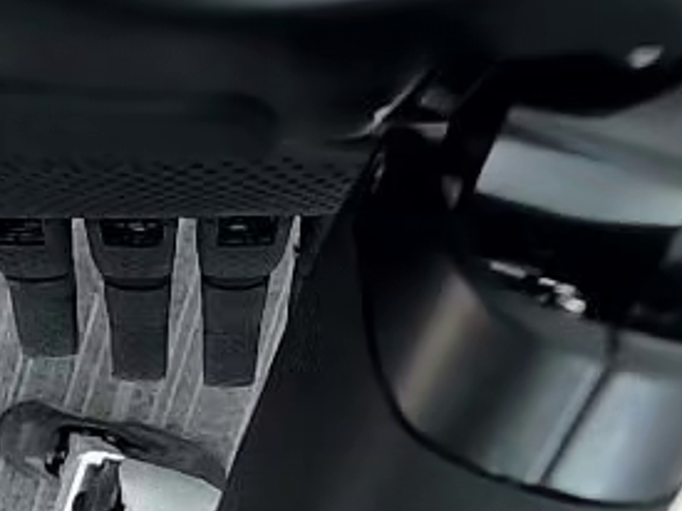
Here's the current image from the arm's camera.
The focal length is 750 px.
Give me the range from the camera to point <378, 482>. Use mm. Number only.
63

Looking at this photo, would you say point <8, 132> is nearer to the camera than point <152, 338>? Yes or no?
Yes

I need the actual distance from point <378, 482> to point <660, 231>, not the on-screen one. Use mm. Number only.
31

Point <388, 313> and point <234, 415>: which is further from the camera?
point <234, 415>

How distant is point <474, 470> from point <152, 338>? Use mm. Number only.
145

Given 130 mm, is point <660, 231> nearer the camera than that? Yes or no?
Yes

How much distance separates the camera from point <474, 470>? Use mm. Number only.
62

